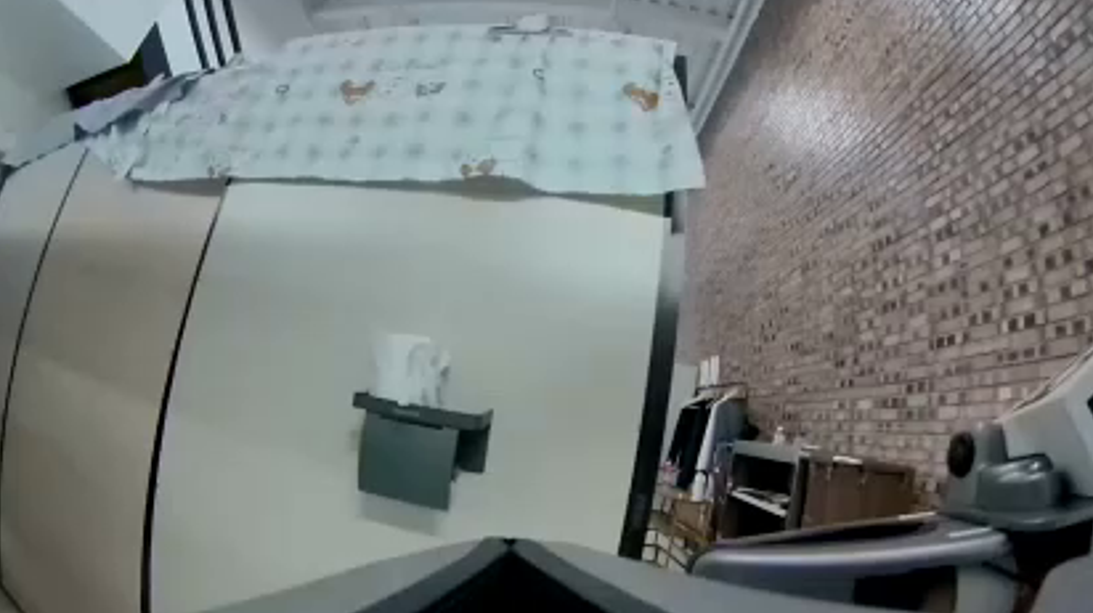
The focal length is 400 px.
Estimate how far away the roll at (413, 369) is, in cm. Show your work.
Physical size ≈ 10.3 cm
Edges: (375, 365), (446, 374)
Size in pixels = √((446 − 375)² + (374 − 365)²) = 72 px
Distance = focal length × physical size / size in pixels = 400 × 10.3 / 72 = 57.2 cm
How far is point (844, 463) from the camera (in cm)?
129.4
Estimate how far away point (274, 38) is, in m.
3.73
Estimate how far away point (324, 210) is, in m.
0.70
